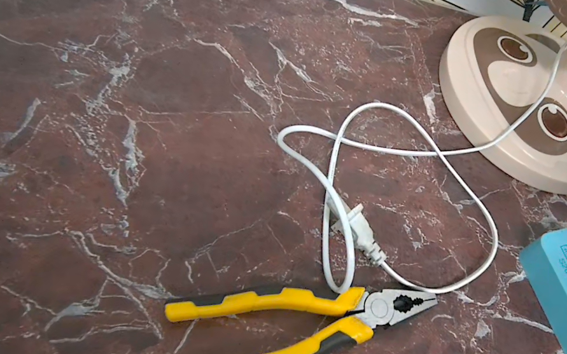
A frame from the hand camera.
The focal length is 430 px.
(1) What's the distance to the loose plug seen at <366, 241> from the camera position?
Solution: Approximately 30.5 cm
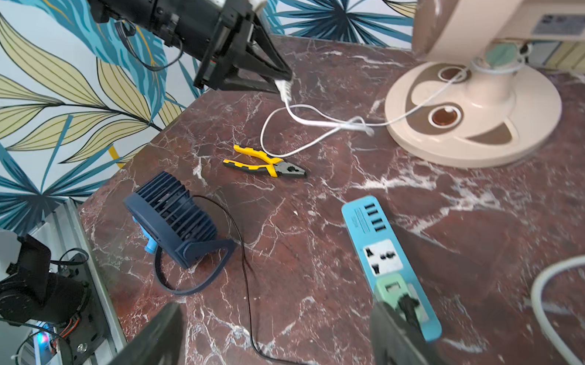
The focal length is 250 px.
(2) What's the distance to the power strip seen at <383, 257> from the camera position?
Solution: Approximately 30.2 cm
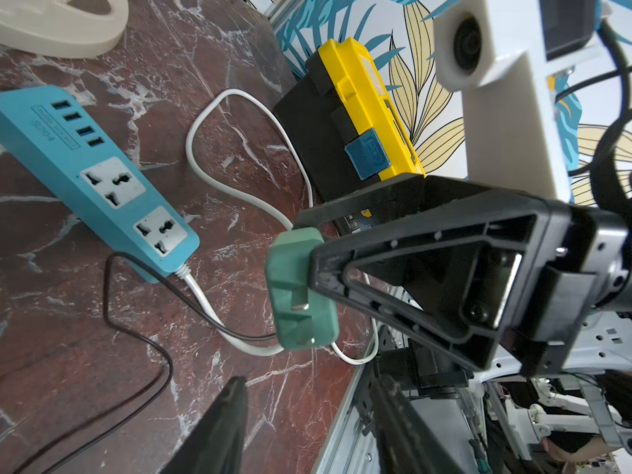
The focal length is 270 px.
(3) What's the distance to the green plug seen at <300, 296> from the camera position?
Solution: Approximately 10.6 cm
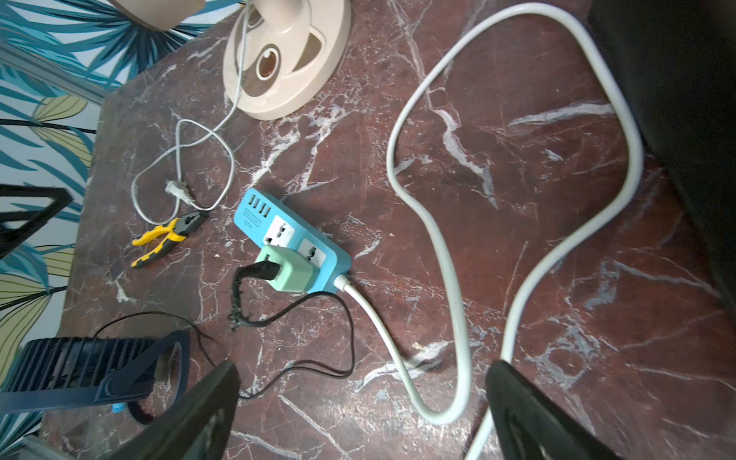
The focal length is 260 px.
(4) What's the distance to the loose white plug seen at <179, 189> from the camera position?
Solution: Approximately 41.5 cm
